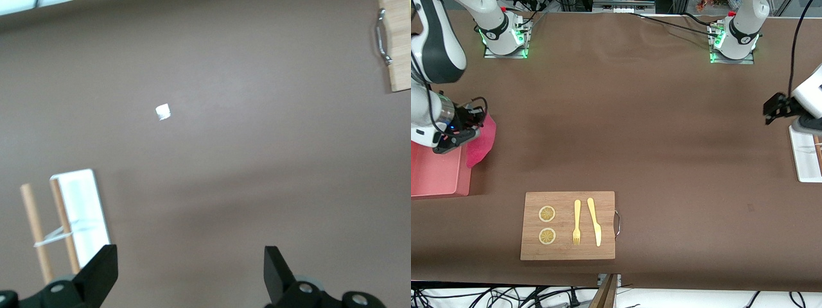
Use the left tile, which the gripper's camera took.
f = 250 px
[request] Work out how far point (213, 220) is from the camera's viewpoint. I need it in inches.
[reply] 23.5 inches.
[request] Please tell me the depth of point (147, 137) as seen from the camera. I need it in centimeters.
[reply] 58.3 centimeters.
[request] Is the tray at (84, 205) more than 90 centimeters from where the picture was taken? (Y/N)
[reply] N.
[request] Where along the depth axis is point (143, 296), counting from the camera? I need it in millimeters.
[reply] 626 millimeters.
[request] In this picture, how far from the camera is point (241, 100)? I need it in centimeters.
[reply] 56.3 centimeters.
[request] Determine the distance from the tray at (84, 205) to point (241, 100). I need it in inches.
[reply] 17.9 inches.
